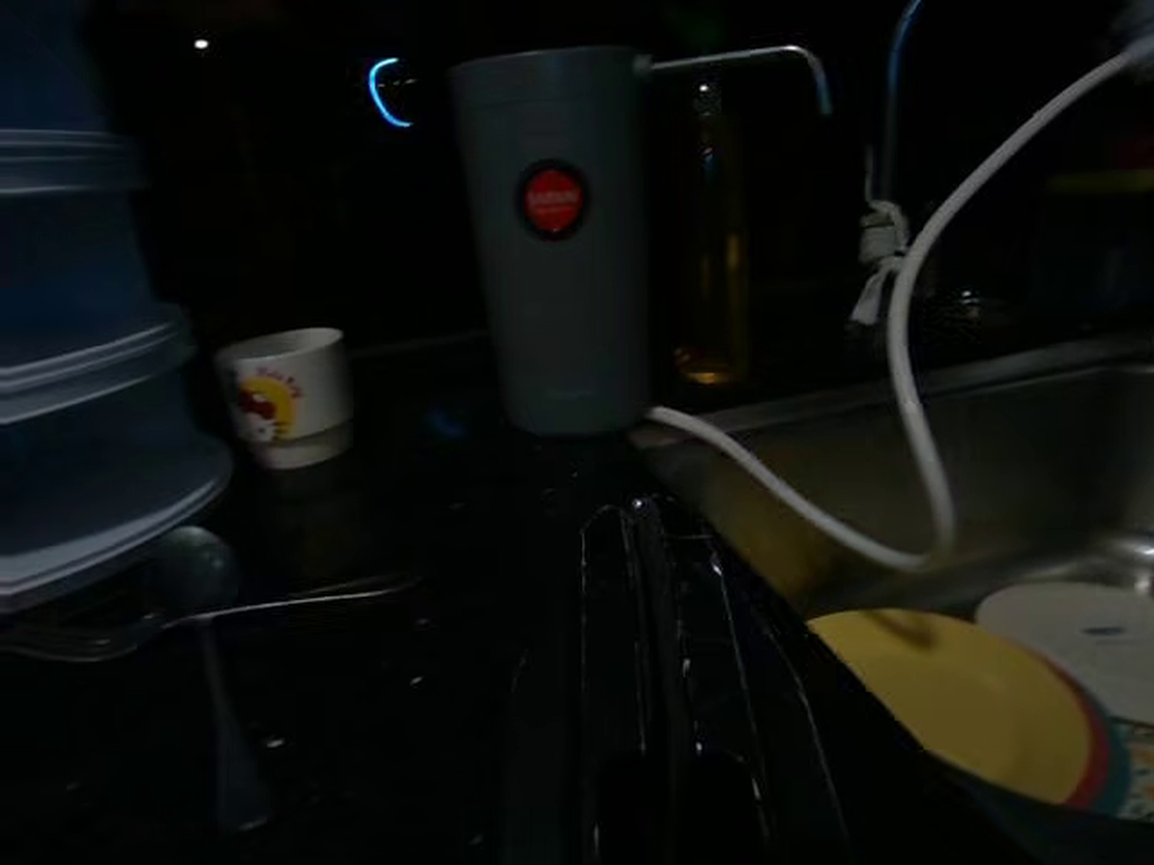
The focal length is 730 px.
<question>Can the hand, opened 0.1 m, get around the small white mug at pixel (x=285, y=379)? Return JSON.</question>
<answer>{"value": true}</answer>
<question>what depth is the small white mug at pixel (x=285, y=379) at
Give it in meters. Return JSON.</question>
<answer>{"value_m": 0.462}</answer>
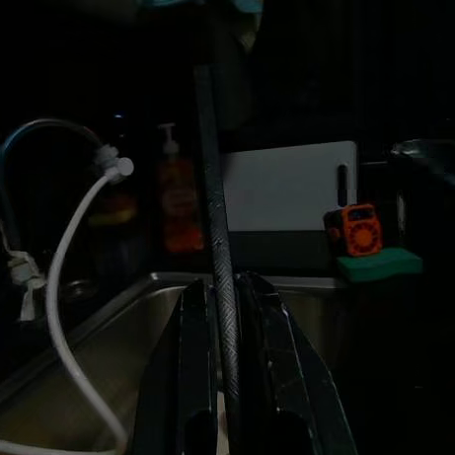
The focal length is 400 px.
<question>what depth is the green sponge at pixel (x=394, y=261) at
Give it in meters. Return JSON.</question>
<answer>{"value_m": 0.607}</answer>
